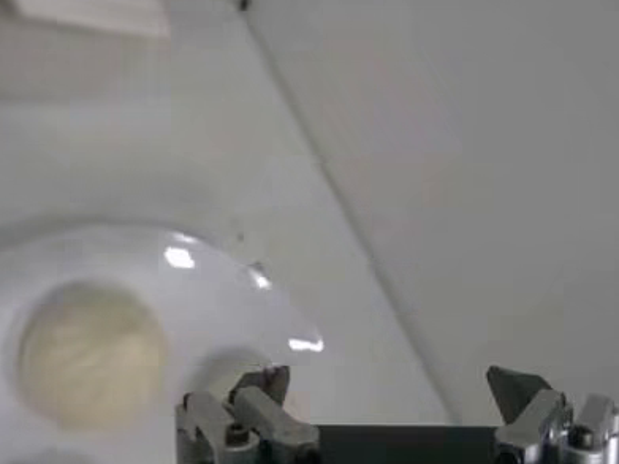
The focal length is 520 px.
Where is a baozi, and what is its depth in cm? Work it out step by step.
Pixel: (92, 352)
Edge pixels: (20, 348), (164, 368)
Apparent span = √((164 - 20)² + (368 - 348)²) = 145 px
True span ≈ 8.5 cm
Depth = focal length · true span / apparent span = 520 · 8.5 / 145 = 30.5 cm
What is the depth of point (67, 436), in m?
0.291
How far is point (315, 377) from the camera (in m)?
0.434
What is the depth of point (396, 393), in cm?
50.6
